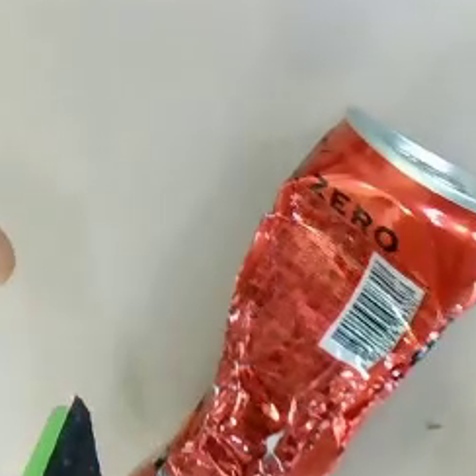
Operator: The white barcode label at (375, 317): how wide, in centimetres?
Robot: 1.3 centimetres
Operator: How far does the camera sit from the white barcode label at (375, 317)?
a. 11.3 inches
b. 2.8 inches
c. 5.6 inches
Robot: c.
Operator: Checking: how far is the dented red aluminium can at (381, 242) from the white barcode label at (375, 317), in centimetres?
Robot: 1.6 centimetres
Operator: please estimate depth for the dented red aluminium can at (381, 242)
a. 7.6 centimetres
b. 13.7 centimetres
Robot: b.
